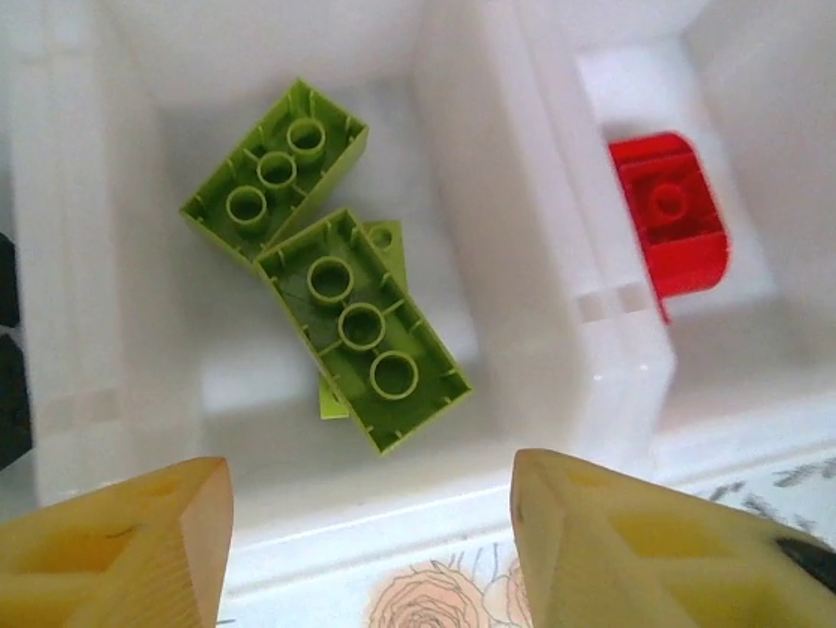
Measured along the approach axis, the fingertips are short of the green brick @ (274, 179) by 12.7 cm.
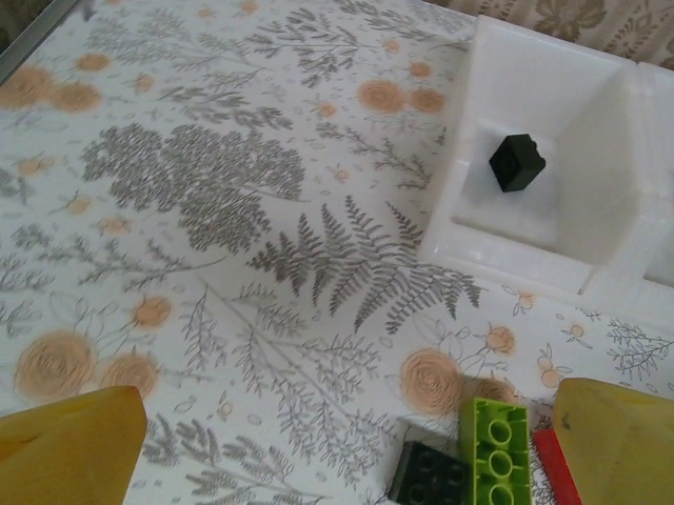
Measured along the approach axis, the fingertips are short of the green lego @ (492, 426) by 9.5 cm.
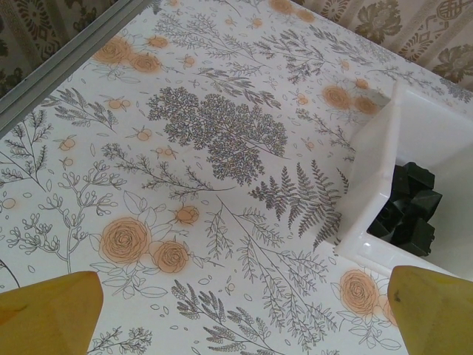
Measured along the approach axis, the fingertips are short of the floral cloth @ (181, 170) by 18.7 cm.
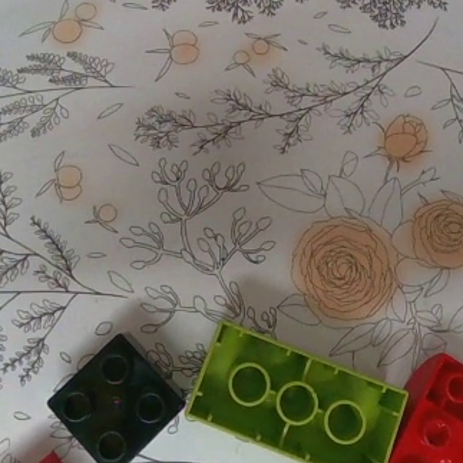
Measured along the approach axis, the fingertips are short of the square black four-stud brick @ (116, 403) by 6.1 cm.
